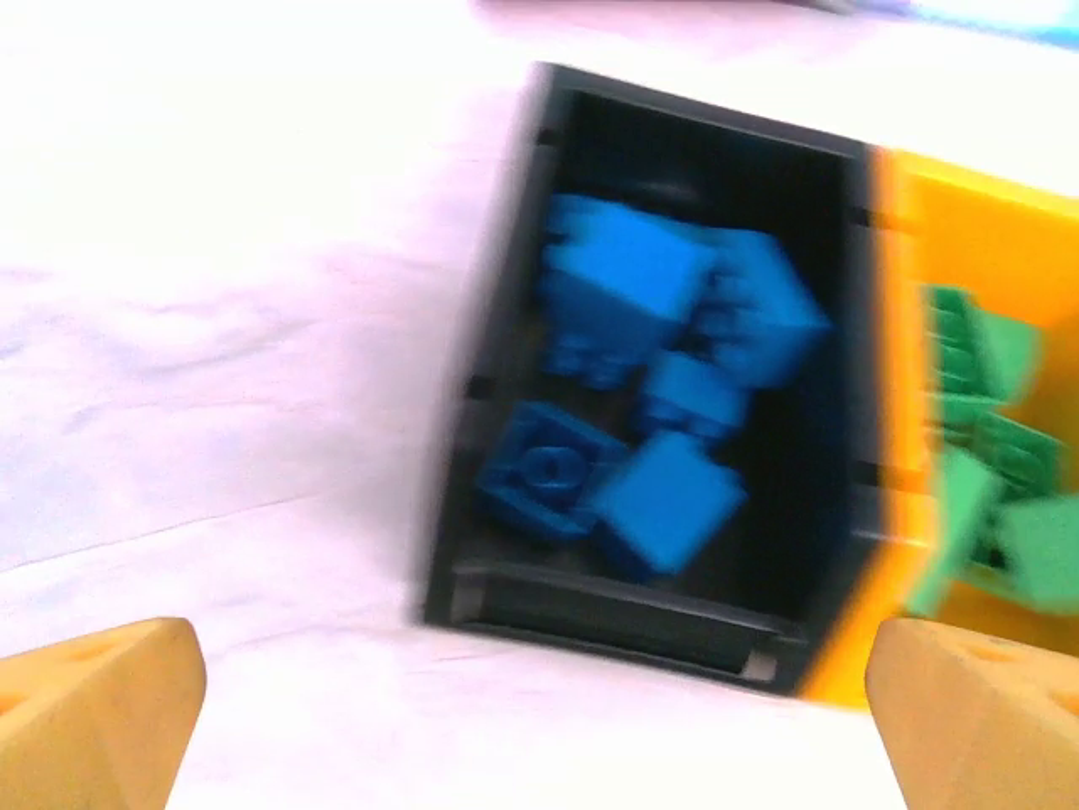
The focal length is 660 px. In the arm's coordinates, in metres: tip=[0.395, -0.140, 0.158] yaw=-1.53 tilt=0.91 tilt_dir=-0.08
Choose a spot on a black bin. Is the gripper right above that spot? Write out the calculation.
Black bin: pixel (506, 338)
Where the gripper would land: (466, 694)
Error right in the image ≈ 0.002 m
Error up in the image ≈ 0.086 m
Image right, in the arm's axes = (cos(yaw), sin(yaw)) = (cos(-1.53), sin(-1.53)) = (0.041, -0.999)
Image up, in the arm's axes = (-sin(yaw), cos(yaw)) = (0.999, 0.041)
Move = error right · image right + error up · image up = 0.002 · (0.041, -0.999) + 0.086 · (0.999, 0.041) = (0.086, 0.002) m
Target = tip + move = (0.395, -0.140) + (0.086, 0.002) = (0.481, -0.138) m
Distance to move = √(0.086² + 0.002²) = 0.086 m
Lined up (within 0.02 m)? 0.086 ≥ 0.02, so no
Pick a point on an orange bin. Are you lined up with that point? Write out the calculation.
Orange bin: pixel (944, 203)
Where the gripper would land: (466, 694)
Error right in the image ≈ 0.156 m
Error up in the image ≈ 0.156 m
Image right, in the arm's axes = (cos(yaw), sin(yaw)) = (cos(-1.53), sin(-1.53)) = (0.041, -0.999)
Image up, in the arm's axes = (-sin(yaw), cos(yaw)) = (0.999, 0.041)
Move = error right · image right + error up · image up = 0.156 · (0.041, -0.999) + 0.156 · (0.999, 0.041) = (0.162, -0.149) m
Target = tip + move = (0.395, -0.140) + (0.162, -0.149) = (0.557, -0.289) m
Distance to move = √(0.162² + (-0.149)²) = 0.220 m
Lined up (within 0.02 m)? 0.220 ≥ 0.02, so no
